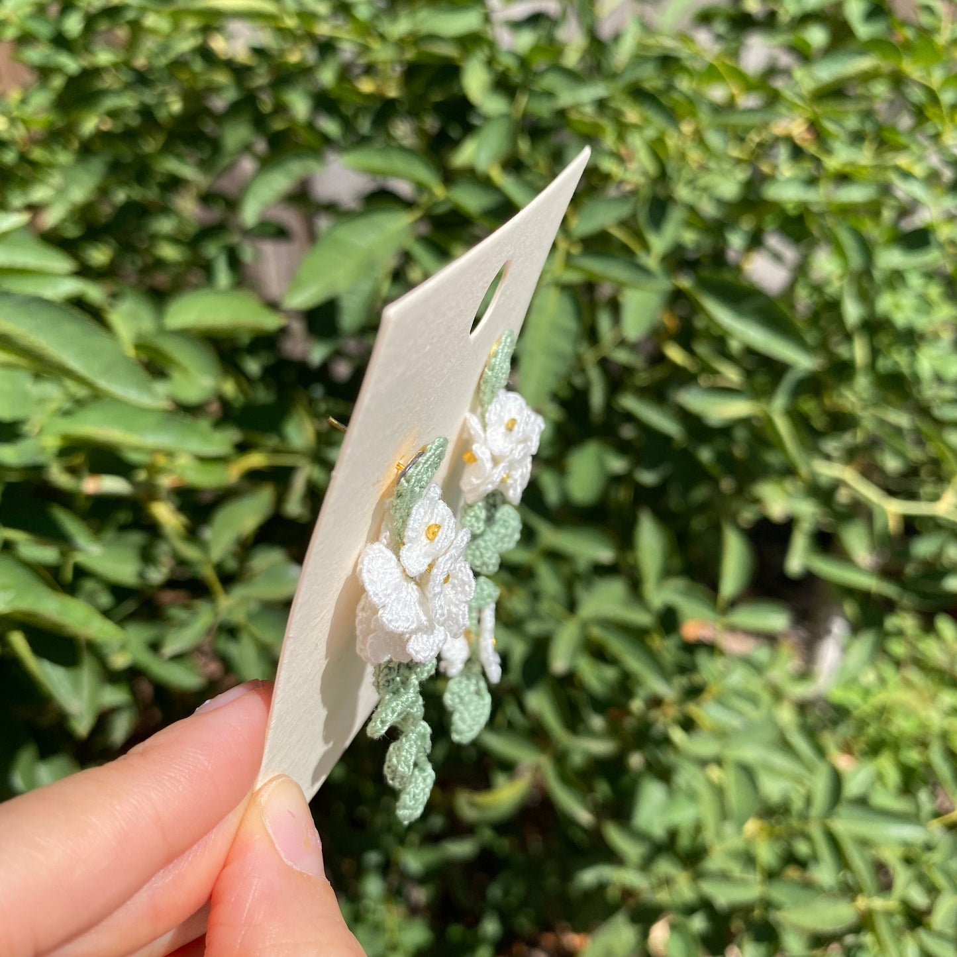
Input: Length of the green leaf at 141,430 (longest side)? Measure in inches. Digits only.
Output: 1.5
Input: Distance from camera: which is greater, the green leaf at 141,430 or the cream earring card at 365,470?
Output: green leaf
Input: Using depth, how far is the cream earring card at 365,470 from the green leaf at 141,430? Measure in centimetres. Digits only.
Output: 9.3
